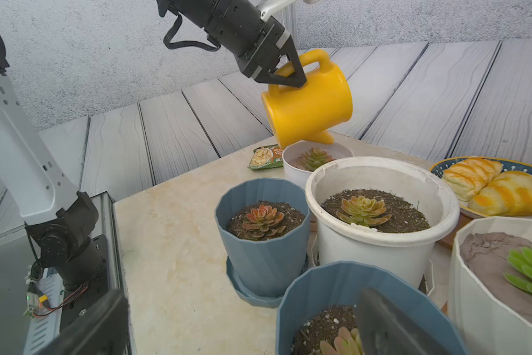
Q1. Which is nearer the gripper, the succulent @ (264, 218) or the yellow watering can @ (304, 110)?
A1. It's the succulent.

Q2. Vertically, in the tool's frame, how far is it from the tool tip's line to the watering can handle @ (318, 56)?
A2. Looks like 5.4 cm up.

Q3. Does the end effector need a leftward or rightward shift to align with the watering can handle @ (318, 56)?
A3. Right, I think.

Q4. Distance from the jaw tips to the small pale pot @ (396, 252) along the approach axis?
A4. Close to 11.1 cm.

